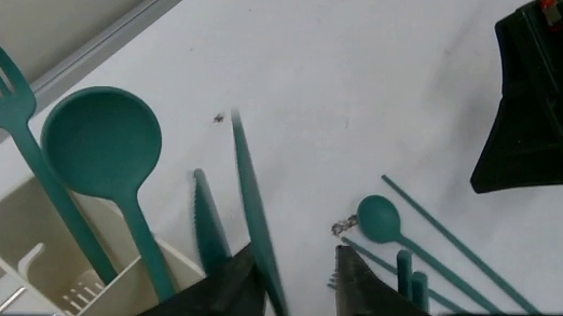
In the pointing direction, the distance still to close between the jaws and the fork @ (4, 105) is 6.0 centimeters.
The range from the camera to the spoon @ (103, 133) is 15.4 centimeters.
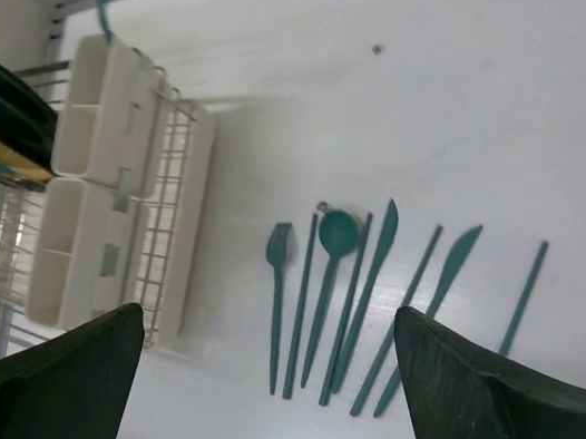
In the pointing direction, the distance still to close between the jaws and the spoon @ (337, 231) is 20.9 centimeters.
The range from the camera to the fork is 45.8 centimeters.
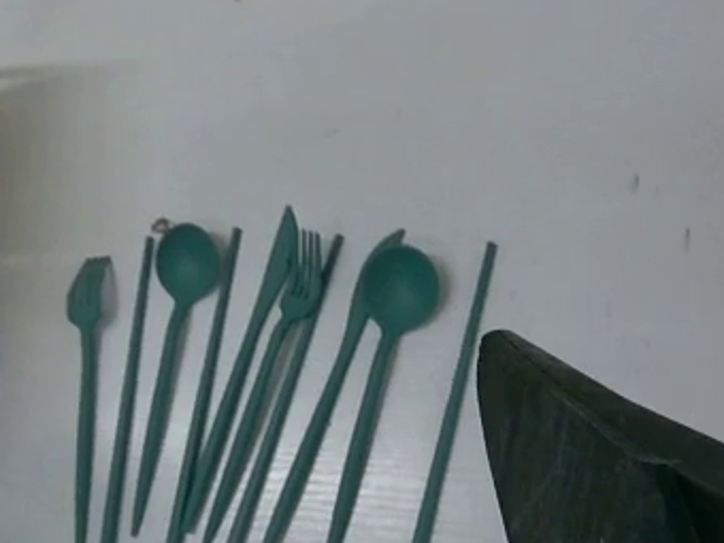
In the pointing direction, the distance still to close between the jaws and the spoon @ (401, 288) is 18.2 centimeters.
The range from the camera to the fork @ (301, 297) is 46.5 centimeters.
